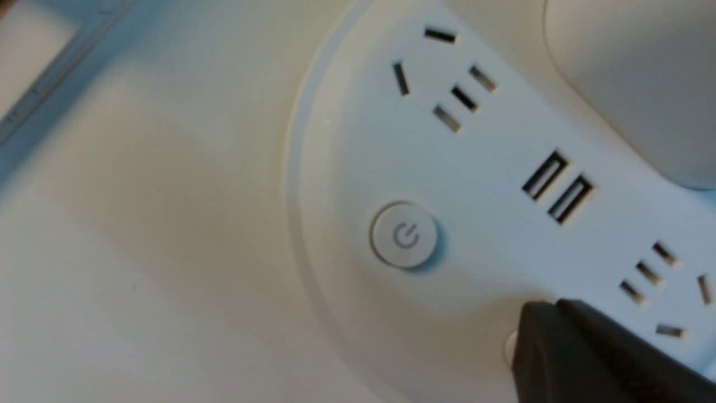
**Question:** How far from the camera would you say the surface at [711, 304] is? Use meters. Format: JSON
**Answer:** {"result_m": 0.126}

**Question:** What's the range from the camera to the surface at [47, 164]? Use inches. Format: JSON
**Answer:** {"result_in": 5.4}

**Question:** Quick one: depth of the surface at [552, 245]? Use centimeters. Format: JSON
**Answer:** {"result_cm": 12.1}

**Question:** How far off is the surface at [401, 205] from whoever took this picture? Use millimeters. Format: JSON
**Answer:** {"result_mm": 116}

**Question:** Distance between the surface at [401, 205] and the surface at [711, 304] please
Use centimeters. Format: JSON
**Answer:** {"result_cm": 8.2}

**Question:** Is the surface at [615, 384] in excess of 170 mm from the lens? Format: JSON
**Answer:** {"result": false}

